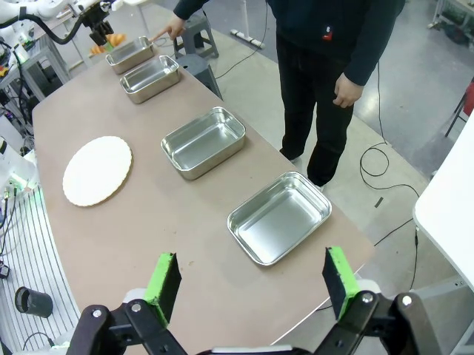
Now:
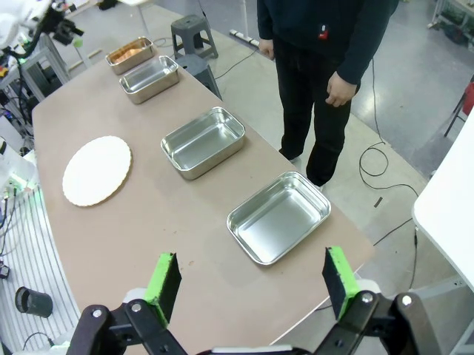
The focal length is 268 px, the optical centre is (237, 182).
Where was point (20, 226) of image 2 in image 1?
[20, 226]
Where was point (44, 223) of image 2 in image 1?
[44, 223]
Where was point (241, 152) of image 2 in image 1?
[242, 152]
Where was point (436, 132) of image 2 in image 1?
[437, 133]
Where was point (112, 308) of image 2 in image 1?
[112, 308]
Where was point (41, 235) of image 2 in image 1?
[41, 235]
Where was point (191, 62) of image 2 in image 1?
[191, 62]
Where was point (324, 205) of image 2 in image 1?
[325, 205]
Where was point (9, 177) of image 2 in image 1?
[10, 177]
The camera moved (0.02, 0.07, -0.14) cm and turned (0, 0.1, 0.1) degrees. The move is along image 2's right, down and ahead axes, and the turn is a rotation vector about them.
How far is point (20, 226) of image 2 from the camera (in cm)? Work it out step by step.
Match in image 1: (20, 226)
Lens distortion: too large to triangulate
Estimated depth ≈ 77.9 cm
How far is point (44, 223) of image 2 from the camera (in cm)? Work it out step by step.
Match in image 1: (44, 223)
Lens distortion: too large to triangulate
Estimated depth ≈ 77.9 cm
